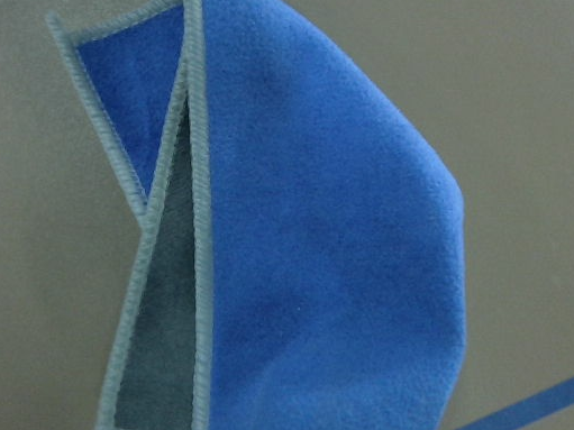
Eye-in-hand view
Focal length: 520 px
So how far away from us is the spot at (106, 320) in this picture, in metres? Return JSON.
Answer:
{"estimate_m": 0.204}
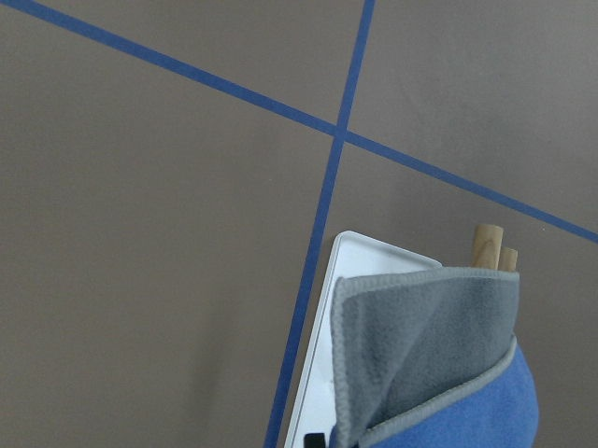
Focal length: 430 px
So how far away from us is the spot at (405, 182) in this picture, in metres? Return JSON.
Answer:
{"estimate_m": 0.388}
